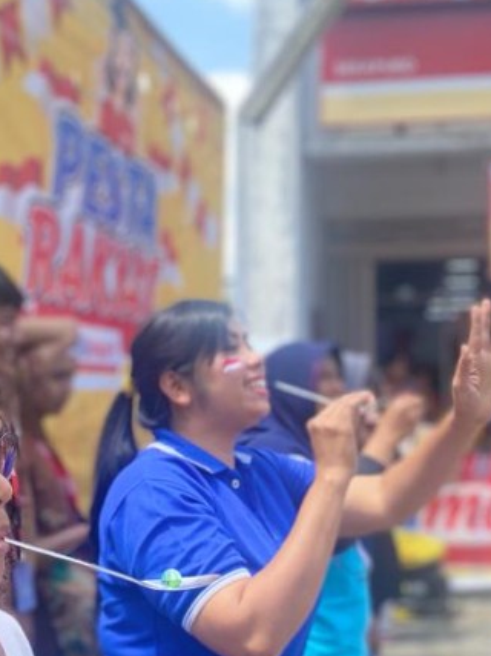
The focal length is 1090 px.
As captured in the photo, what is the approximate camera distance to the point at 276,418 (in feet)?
8.46

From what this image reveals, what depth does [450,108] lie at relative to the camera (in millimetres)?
7961

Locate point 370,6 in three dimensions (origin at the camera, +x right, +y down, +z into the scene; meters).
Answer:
(0.89, -2.28, 7.99)

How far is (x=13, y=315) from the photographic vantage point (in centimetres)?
287

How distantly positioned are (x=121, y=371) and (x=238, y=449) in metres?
3.60

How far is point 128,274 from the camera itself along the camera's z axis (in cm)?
565

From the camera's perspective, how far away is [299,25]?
7180 mm

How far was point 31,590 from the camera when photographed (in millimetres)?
2492

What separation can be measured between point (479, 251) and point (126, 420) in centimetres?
936

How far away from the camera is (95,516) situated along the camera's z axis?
189 centimetres

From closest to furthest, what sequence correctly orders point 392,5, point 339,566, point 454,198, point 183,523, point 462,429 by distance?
1. point 183,523
2. point 462,429
3. point 339,566
4. point 392,5
5. point 454,198

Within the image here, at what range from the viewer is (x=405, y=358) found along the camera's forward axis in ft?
37.1

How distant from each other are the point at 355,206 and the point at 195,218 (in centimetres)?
370

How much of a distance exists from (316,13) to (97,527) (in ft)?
18.8

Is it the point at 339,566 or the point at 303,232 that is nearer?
the point at 339,566

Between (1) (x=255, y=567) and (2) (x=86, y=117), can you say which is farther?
(2) (x=86, y=117)

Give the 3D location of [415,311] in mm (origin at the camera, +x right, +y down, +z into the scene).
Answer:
(1969, -190, 12791)

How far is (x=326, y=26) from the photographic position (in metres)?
7.28

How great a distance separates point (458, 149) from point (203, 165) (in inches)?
80.4

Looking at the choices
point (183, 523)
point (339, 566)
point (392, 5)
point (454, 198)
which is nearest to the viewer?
point (183, 523)

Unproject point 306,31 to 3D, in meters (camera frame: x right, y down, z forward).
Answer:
(0.38, -1.88, 7.11)

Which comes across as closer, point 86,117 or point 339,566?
point 339,566

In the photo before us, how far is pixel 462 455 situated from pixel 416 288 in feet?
34.4
